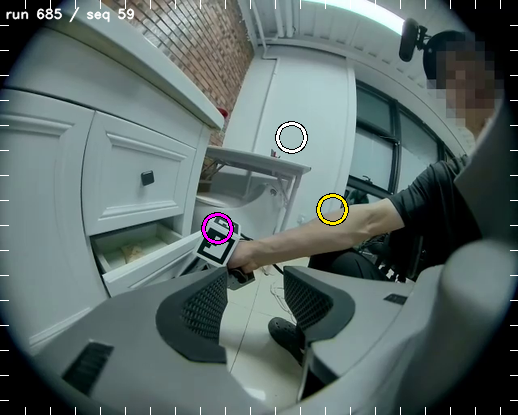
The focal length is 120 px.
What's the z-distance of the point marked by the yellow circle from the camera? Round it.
109cm.
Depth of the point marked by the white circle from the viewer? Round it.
110cm.
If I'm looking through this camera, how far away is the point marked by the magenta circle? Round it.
21cm.
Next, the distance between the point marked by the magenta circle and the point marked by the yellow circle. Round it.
120cm.
